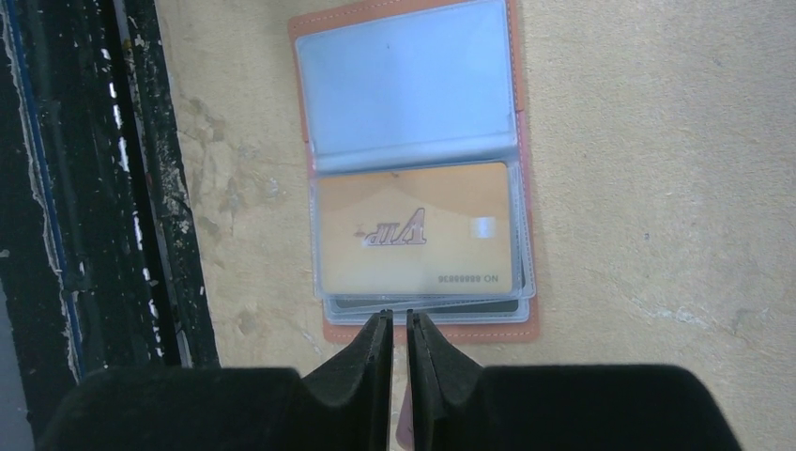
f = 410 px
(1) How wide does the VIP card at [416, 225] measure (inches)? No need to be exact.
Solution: Something like 2 in.
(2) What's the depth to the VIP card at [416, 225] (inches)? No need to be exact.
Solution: Depth: 7 in.
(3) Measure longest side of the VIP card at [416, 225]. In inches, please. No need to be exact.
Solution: Probably 3 in.
